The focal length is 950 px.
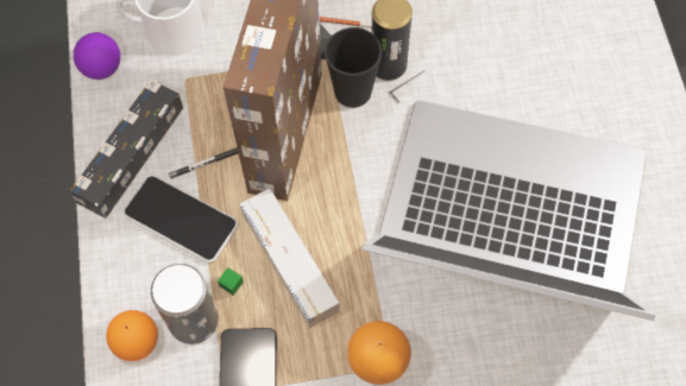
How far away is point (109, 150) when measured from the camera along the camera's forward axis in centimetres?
126.7

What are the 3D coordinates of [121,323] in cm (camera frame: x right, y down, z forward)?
(-27.1, 16.0, 114.6)

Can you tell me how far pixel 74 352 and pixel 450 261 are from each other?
1.287m

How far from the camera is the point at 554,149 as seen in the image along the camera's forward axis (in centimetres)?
129.7

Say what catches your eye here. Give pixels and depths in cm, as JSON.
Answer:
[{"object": "box", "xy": [276, 69], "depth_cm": 104.6}, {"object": "laptop", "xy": [515, 206], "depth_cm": 126.0}, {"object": "phone", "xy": [181, 219], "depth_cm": 125.8}]

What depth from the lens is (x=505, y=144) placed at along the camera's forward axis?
130.0 centimetres

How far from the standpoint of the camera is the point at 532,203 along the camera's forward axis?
4.137ft

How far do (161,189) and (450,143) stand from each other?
0.398m

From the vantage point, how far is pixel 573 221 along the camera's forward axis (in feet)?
4.100

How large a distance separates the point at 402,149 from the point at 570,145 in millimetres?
226

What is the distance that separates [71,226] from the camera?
2225mm

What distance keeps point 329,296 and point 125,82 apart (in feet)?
1.484

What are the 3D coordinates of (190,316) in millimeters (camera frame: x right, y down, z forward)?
(-178, 144, 1097)

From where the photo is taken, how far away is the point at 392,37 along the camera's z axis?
1.259 metres

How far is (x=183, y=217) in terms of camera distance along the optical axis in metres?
1.259
